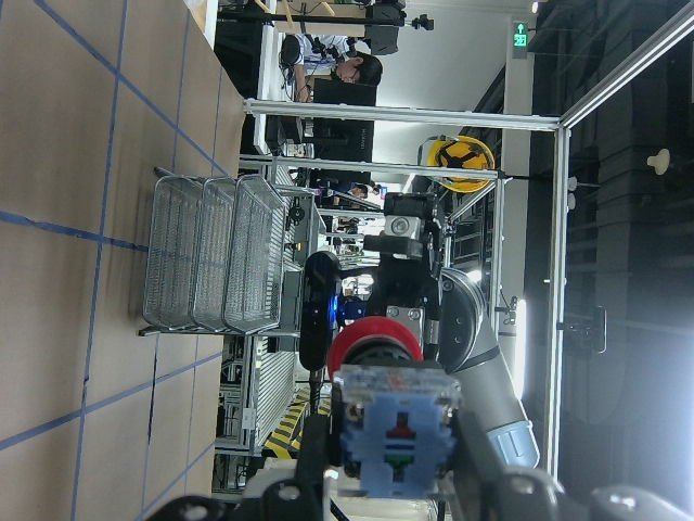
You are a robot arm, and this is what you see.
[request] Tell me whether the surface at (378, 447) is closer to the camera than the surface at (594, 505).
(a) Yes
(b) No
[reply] (b)
